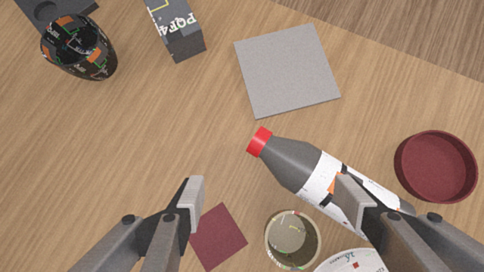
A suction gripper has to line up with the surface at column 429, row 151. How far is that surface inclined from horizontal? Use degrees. 0
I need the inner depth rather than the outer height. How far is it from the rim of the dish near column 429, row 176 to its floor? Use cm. 1.1
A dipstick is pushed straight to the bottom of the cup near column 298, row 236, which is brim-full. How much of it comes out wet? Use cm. 3.7
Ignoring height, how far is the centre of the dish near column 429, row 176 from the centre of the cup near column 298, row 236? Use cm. 16.6
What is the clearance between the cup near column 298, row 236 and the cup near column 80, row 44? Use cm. 23.2
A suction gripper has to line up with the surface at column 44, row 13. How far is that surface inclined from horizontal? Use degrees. 0
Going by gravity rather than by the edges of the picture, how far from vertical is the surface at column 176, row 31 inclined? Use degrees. 90
